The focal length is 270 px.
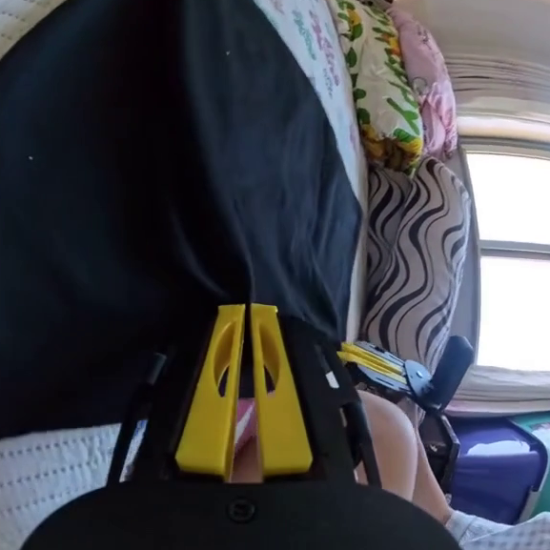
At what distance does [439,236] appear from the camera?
3.614ft

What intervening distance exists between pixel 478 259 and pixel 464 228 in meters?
0.565

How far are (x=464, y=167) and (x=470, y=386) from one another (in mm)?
1518

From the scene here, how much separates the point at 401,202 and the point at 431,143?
1.684ft

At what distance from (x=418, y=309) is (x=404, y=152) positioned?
922mm

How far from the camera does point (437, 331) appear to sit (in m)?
1.024

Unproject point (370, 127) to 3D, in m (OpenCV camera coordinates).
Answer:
(0.488, -0.743, 1.205)

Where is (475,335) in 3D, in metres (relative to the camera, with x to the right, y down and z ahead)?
(1.311, 0.353, 1.448)

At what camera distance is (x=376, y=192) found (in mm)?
1428

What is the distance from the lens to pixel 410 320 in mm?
988

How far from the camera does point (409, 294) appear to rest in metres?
1.025

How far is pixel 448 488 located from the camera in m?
0.706

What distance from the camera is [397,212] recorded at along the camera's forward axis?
54.12 inches

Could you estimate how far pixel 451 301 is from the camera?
3.585 feet

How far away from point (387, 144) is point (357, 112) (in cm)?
24.8

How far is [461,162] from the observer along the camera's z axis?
1.670 metres

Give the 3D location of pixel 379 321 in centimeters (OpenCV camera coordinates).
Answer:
(42.8, 18.2, 103.6)
